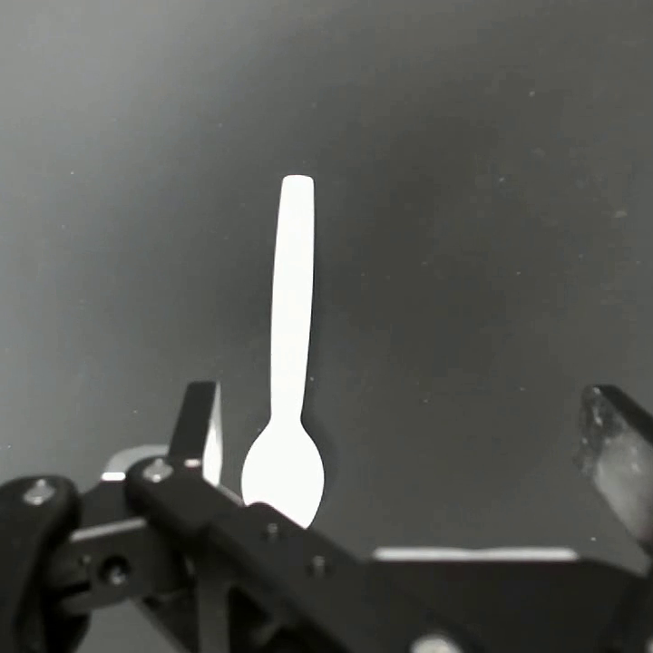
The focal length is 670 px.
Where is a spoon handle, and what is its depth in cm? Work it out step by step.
Pixel: (292, 302)
Edges: (286, 418), (297, 176)
Span in the image = √((297 - 286)² + (418 - 176)²) = 242 px
Actual span ≈ 9.1 cm
Depth = focal length × actual span / span in the image = 670 × 9.1 / 242 = 25.2 cm
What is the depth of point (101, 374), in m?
0.252
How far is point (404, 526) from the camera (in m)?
0.283
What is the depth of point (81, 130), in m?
0.216
